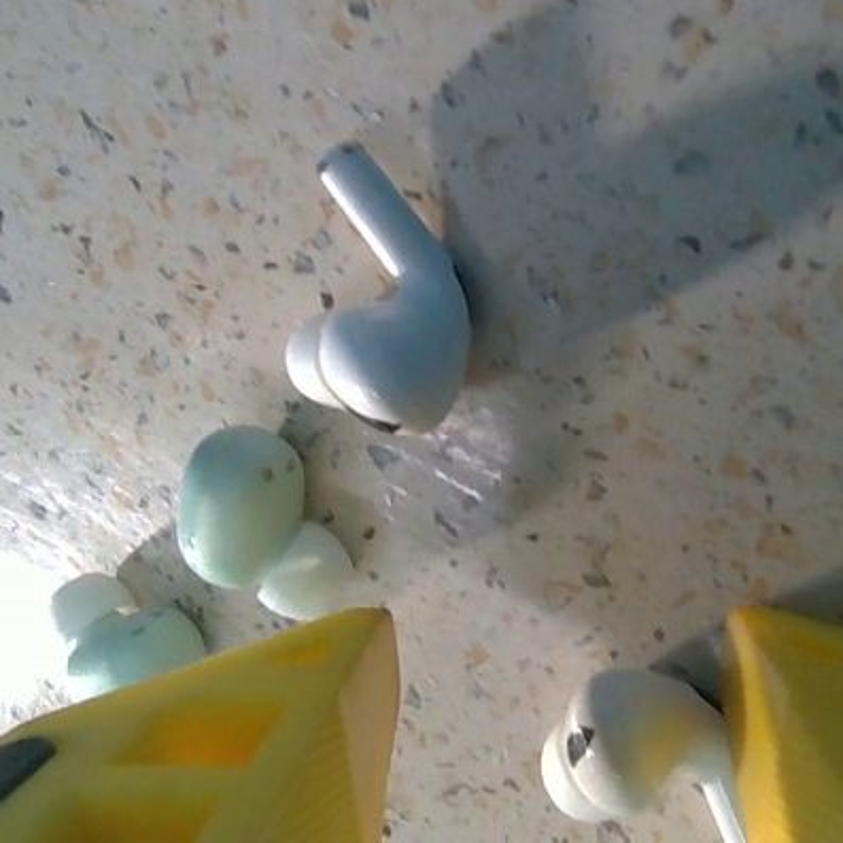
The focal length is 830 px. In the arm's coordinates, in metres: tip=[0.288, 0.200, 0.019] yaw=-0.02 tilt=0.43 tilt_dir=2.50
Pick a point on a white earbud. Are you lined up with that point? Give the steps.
White earbud: pixel (631, 740)
Spot straight below the gripper: (586, 607)
Error right in the picture ~ 0.009 m
Error up in the picture ~ -0.008 m
Picture right, in the arm's axes = (cos(yaw), sin(yaw)) = (cos(-0.02), sin(-0.02)) = (1.000, -0.020)
Picture up, in the arm's axes = (-sin(yaw), cos(yaw)) = (0.020, 1.000)
Move = error right * picture right + error up * picture up = 0.009 * (1.000, -0.020) + (-0.008) * (0.020, 1.000) = (0.009, -0.008) m
Target = tip + move = (0.288, 0.200) + (0.009, -0.008) = (0.297, 0.192) m
Distance to move = sqrt(0.009**2 + (-0.008)**2) = 0.012 m
Lined up (within 0.02 m)? 0.012 < 0.02, so yes
